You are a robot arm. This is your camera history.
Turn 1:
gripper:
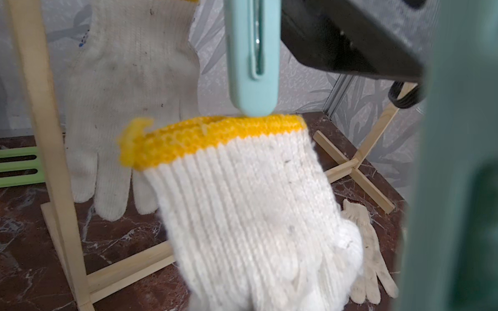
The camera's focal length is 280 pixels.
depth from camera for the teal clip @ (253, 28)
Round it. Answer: 3 inches
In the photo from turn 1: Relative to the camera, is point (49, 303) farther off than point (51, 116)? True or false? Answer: true
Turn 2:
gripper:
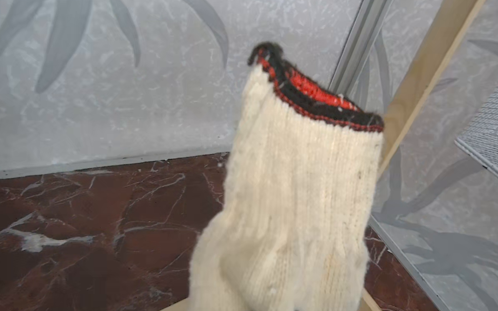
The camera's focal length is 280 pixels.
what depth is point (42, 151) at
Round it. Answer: 16 inches
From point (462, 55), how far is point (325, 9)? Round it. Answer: 9 inches
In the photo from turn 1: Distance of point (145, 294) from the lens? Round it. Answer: 15 inches
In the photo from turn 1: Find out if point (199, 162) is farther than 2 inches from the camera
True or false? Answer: true
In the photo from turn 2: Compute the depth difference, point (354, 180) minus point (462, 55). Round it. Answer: -11 inches
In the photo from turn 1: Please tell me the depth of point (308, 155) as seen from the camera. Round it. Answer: 4 inches
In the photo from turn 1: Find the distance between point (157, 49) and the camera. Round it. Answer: 7 inches
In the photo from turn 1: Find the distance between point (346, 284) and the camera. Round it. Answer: 4 inches
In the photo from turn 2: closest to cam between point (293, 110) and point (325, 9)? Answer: point (293, 110)
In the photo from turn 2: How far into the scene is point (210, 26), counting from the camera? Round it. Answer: 16 inches
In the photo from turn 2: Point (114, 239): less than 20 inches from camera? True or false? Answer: true
